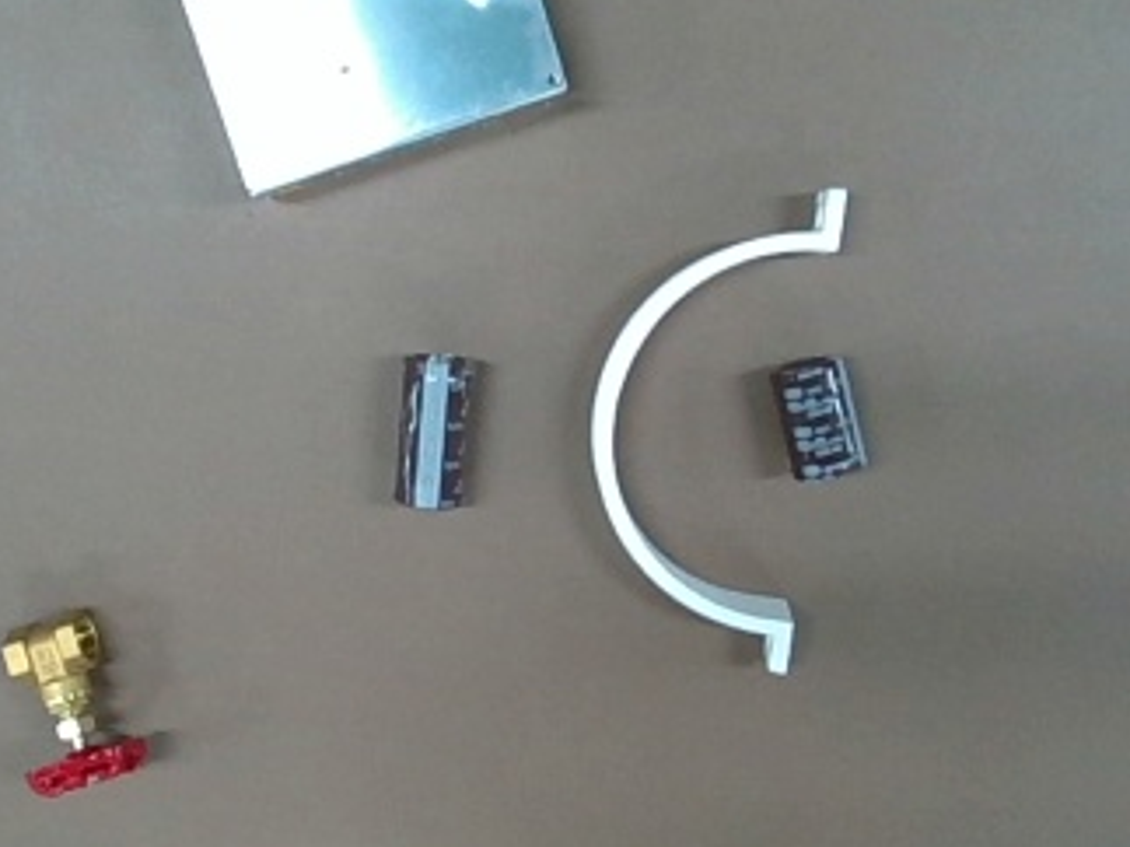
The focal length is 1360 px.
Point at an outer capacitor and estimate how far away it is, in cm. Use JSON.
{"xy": [435, 379], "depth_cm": 54.8}
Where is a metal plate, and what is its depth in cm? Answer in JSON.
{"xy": [365, 12], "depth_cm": 51.5}
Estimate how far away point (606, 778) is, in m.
0.605
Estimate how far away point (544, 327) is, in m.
0.571
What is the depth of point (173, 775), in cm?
61.2
